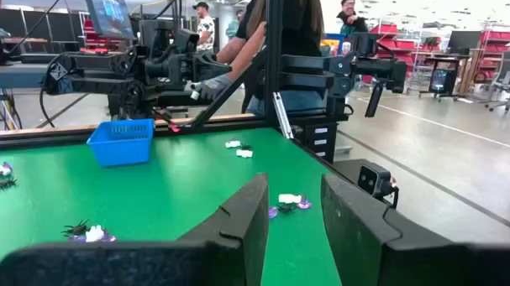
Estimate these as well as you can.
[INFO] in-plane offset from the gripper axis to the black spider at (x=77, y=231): left: 265 mm, down: 181 mm
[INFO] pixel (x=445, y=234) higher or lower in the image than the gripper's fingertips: lower
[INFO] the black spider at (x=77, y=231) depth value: 354 mm
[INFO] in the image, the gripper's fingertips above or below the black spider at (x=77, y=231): above
